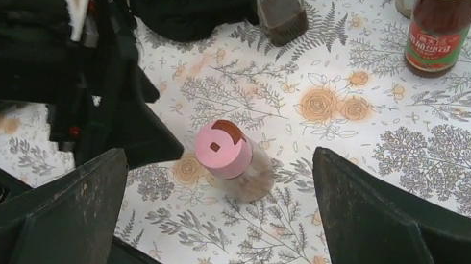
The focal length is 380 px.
check: width of the pink-lidded shaker seen at 242,168 < 4in? Answer yes or no.

yes

